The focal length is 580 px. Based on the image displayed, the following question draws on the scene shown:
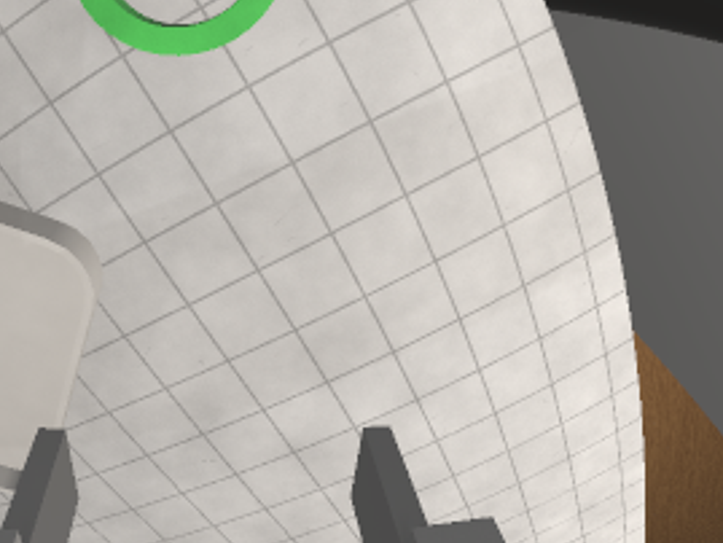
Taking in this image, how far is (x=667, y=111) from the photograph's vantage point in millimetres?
799

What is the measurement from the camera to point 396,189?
1.074 feet

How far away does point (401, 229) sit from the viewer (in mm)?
340

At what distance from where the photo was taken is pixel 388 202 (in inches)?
13.00

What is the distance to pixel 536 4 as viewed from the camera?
29.3cm

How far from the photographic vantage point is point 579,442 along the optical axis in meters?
0.462

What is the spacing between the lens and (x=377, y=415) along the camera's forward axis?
403 mm

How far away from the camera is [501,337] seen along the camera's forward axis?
39.1 centimetres
